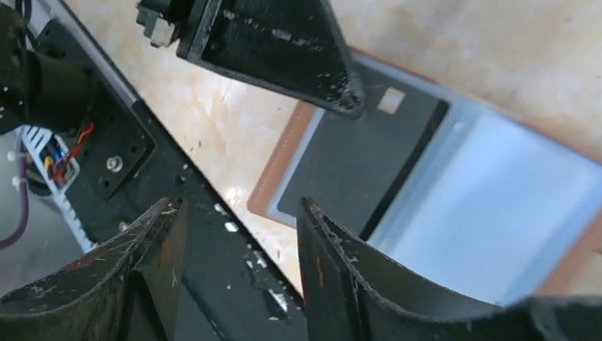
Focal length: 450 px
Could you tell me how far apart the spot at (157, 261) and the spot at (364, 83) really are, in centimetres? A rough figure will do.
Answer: 14
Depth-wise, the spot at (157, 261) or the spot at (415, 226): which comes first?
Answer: spot at (157, 261)
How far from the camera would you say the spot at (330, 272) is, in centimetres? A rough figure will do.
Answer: 9
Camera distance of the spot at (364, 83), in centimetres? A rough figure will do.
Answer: 21
